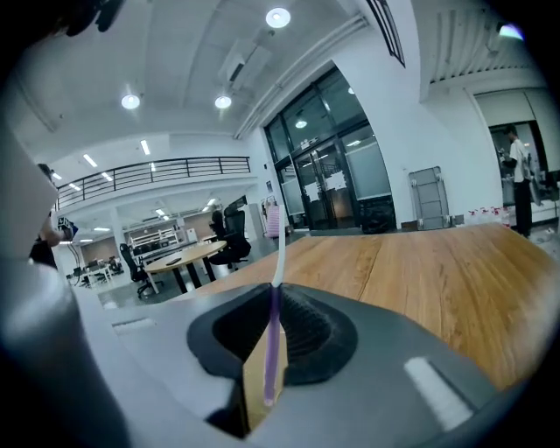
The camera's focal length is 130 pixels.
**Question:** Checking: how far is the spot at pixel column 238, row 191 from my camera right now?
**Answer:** 5.348 meters

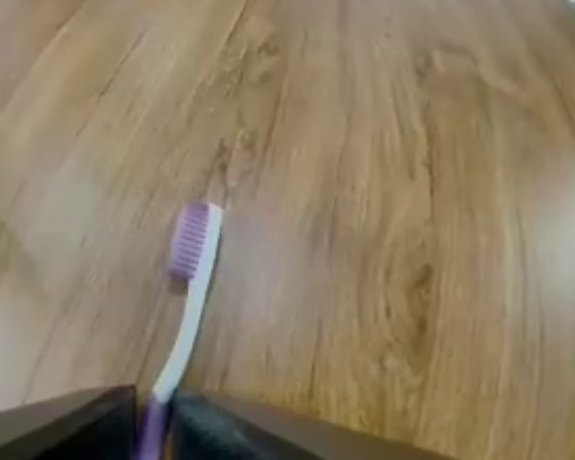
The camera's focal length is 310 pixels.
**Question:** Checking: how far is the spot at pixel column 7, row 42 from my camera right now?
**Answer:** 0.158 meters

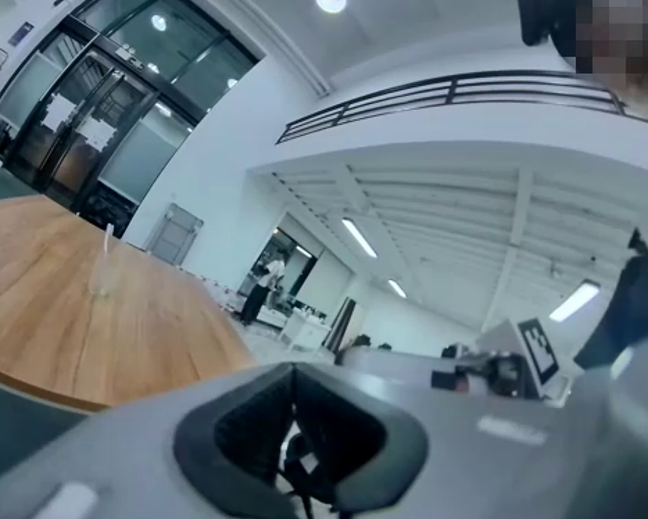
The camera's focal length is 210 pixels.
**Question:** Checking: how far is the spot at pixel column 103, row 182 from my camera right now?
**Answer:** 1.981 meters

